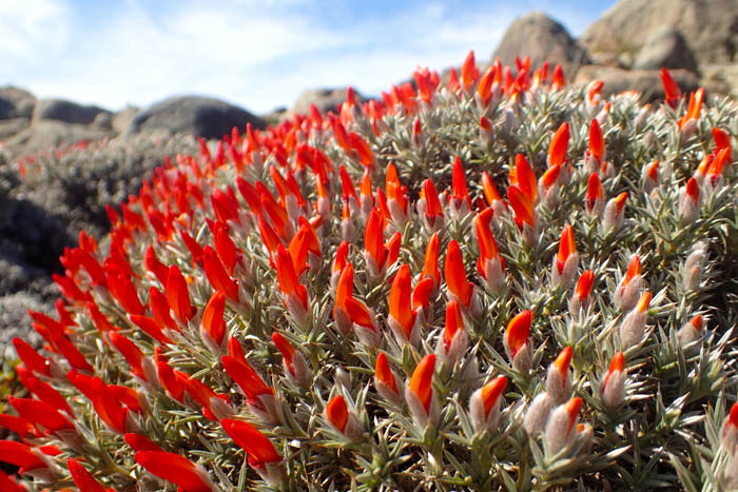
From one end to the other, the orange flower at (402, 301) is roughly 2.3 centimetres.
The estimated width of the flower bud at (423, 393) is 0.8 centimetres.
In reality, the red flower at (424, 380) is 0.6 centimetres wide.
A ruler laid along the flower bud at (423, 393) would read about 2.0 centimetres.
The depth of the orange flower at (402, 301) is 17.7 centimetres.
